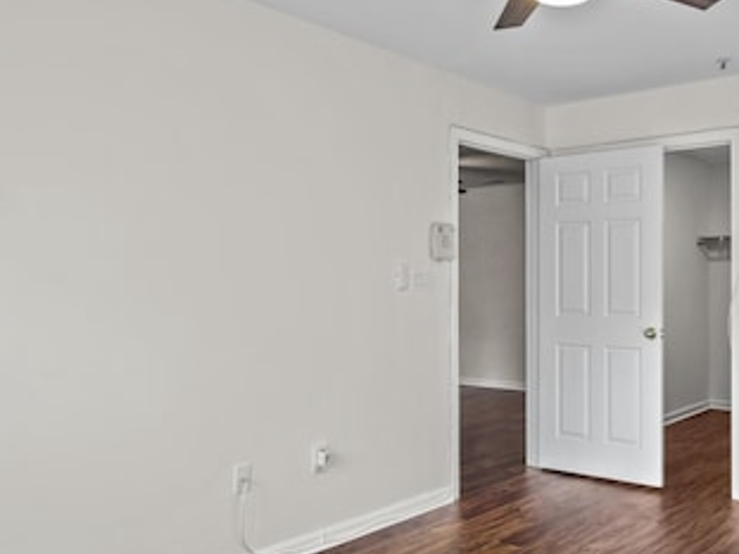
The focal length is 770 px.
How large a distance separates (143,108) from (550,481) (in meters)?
3.16

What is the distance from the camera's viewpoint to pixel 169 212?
3170mm

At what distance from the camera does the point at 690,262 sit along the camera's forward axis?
6620mm

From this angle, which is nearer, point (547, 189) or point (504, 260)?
point (547, 189)

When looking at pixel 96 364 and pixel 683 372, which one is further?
pixel 683 372

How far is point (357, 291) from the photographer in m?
3.86

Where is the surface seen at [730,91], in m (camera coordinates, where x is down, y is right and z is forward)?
(-1.07, 2.07, 4.13)

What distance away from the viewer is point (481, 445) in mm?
5722

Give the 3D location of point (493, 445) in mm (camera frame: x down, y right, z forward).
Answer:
(1277, 945, 5698)

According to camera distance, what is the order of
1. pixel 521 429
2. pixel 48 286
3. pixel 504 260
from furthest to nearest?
pixel 504 260 > pixel 521 429 > pixel 48 286

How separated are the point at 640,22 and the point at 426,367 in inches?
81.4

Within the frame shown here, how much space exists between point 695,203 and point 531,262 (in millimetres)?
2560

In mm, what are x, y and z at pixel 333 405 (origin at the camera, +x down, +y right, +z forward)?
(615, -152, 3740)

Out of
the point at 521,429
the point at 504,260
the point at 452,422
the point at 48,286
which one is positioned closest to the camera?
the point at 48,286

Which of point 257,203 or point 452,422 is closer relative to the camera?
point 257,203

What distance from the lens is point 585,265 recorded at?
474cm

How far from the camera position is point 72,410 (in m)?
2.90

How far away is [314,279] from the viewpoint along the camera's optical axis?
12.1 ft

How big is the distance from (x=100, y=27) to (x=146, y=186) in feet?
1.91

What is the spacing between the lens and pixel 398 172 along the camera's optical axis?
4060mm

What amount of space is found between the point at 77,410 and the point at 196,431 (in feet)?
1.58

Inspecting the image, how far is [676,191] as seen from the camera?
643 centimetres

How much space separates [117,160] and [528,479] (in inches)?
122
